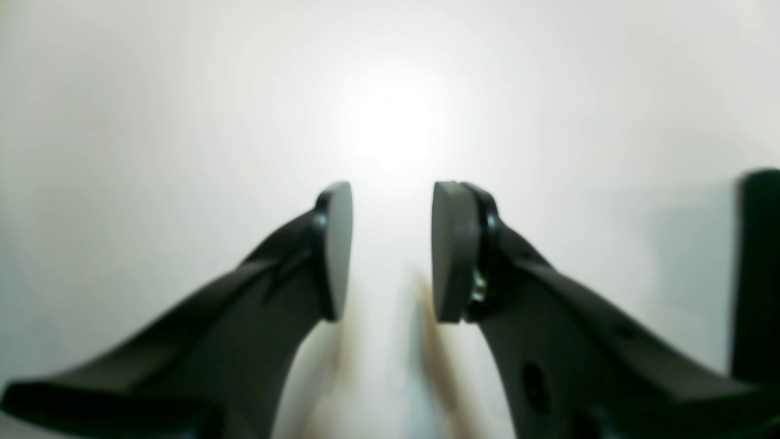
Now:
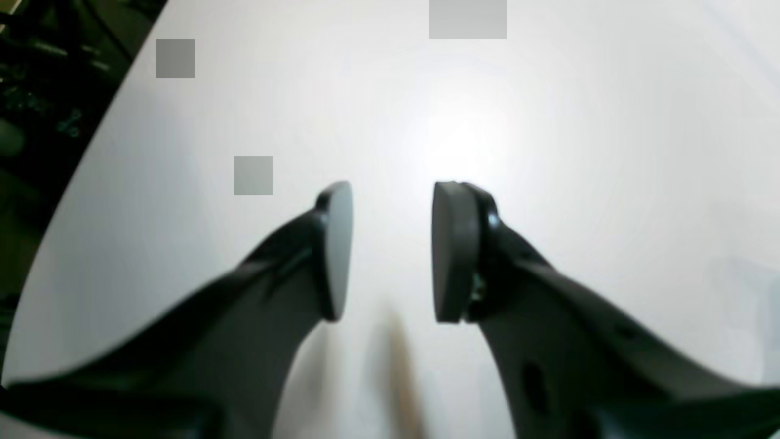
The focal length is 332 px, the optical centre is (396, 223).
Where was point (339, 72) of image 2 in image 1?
[154, 33]
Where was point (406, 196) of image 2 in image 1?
[251, 174]
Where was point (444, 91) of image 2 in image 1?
[284, 40]
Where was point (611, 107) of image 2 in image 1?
[478, 36]
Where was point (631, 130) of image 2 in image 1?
[502, 60]
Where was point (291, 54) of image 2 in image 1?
[92, 17]
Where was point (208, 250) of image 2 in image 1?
[16, 278]
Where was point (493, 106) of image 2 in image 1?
[344, 51]
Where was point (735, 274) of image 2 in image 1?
[623, 208]
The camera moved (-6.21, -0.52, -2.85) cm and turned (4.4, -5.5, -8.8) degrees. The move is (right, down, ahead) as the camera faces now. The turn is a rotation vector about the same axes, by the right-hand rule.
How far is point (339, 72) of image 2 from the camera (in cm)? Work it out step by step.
In image 1: (154, 33)
Lens distortion: small
With the camera's turn undone = (154, 33) rotated by (-4.4, 5.5, 8.8) degrees = (234, 46)
Shift in x = 234 - 339 = -105 px
Pixels from centre = 234 - 396 = -162 px
Depth = (focal length * move right - pixels from centre * move ahead) / shift = (332 * (-6.21) - (-162) * (-2.85)) / (-105) = (-2061.72 - 461.7) / (-105) = -2523.42 / (-105) = 24.0 cm
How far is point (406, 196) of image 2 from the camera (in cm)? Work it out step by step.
In image 1: (251, 174)
Lens distortion: small
With the camera's turn undone = (251, 174) rotated by (-4.4, 5.5, 8.8) degrees = (295, 183)
Shift in x = 295 - 406 = -111 px
Pixels from centre = 295 - 396 = -101 px
Depth = (focal length * move right - pixels from centre * move ahead) / shift = (332 * (-6.21) - (-101) * (-2.85)) / (-111) = (-2061.72 - 287.85) / (-111) = -2349.57 / (-111) = 21.2 cm
